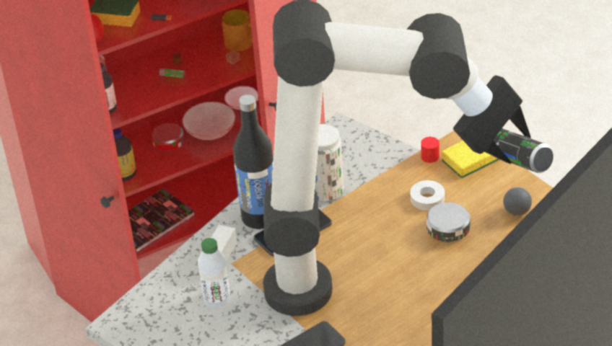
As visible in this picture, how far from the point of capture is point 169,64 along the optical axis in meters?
4.08

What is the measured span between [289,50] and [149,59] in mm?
1659

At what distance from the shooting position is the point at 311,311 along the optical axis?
2.89 m

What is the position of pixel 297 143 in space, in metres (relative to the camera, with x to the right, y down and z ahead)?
(-0.014, -0.051, 2.644)

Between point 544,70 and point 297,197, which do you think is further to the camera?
point 544,70

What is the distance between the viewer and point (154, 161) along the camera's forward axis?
4149 mm

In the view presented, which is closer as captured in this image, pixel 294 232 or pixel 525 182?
pixel 294 232

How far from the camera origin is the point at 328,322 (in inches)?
112.90

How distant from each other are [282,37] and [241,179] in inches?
22.02

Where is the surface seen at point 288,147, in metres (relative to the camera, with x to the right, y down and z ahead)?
(-0.030, -0.044, 2.655)

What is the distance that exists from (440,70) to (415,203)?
0.61m

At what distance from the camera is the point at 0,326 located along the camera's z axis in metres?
4.07

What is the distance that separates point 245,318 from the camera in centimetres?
289.9

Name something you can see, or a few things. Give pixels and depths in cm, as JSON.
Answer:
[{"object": "can", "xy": [525, 151], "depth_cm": 266.9}, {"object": "cylinder", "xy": [429, 149], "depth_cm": 316.9}]

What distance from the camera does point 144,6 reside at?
12.734 feet

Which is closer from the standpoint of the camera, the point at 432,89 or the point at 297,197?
the point at 432,89

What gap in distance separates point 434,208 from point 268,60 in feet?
2.66

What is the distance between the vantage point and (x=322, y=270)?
9.617ft
